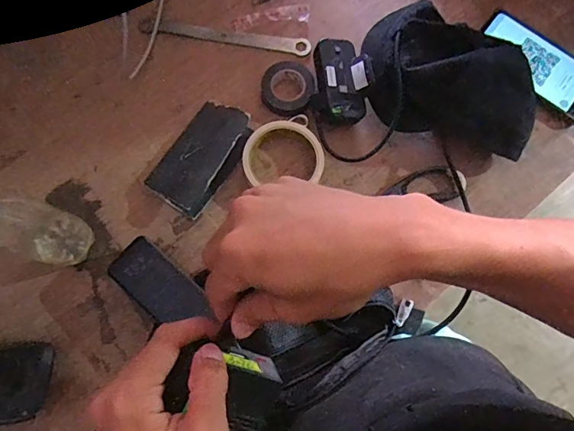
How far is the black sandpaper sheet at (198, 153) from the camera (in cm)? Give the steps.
Edges: (239, 109), (167, 202)
True span across the view: about 13.8 cm
Apparent span = sqrt((239 - 167)^2 + (202 - 109)^2) = 118 px
Focal length: about 440 px
Depth = focal length * true span / apparent span = 440 * 13.8 / 118 = 51.5 cm
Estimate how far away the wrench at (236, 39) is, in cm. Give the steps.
Edges: (138, 26), (311, 48)
True span across the view: about 22.3 cm
Apparent span = sqrt((311 - 138)^2 + (48 - 26)^2) = 174 px
Depth = focal length * true span / apparent span = 440 * 22.3 / 174 = 56.4 cm
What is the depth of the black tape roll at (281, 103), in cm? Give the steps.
Edges: (288, 60), (288, 117)
True span across the view: about 7.0 cm
Apparent span = 117 - 60 = 57 px
Depth = focal length * true span / apparent span = 440 * 7.0 / 57 = 54.0 cm
